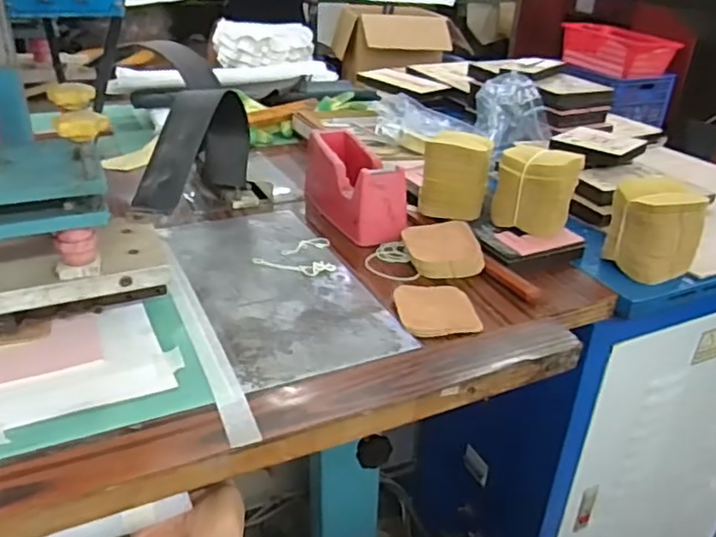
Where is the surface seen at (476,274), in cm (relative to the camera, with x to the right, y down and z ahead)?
(13.5, 0.7, 71.1)

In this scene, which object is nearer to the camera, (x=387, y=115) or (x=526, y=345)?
(x=526, y=345)

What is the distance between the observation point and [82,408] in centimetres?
49.8

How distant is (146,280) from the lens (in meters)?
0.563

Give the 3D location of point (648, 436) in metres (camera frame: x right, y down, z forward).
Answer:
(0.403, 0.233, 0.870)

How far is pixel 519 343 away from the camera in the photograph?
605 millimetres

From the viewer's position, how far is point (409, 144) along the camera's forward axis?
0.986 metres

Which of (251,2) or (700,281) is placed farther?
(251,2)

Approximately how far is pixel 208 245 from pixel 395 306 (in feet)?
0.821

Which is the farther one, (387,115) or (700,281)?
(387,115)

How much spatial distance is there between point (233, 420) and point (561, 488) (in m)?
0.535

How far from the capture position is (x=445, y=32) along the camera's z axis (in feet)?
7.596

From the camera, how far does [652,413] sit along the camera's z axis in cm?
85.8

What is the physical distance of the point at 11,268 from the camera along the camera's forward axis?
1.828ft

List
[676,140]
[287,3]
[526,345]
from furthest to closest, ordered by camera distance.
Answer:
[287,3] > [676,140] > [526,345]

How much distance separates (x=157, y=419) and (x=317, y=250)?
1.019 feet

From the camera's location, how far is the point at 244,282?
26.79 inches

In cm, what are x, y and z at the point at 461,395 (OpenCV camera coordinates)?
(9.2, 11.3, 55.9)

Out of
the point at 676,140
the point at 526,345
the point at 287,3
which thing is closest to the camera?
the point at 526,345

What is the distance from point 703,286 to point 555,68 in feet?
1.872

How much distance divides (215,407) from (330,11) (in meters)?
2.586

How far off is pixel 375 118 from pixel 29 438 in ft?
2.797

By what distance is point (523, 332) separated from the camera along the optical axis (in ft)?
2.028
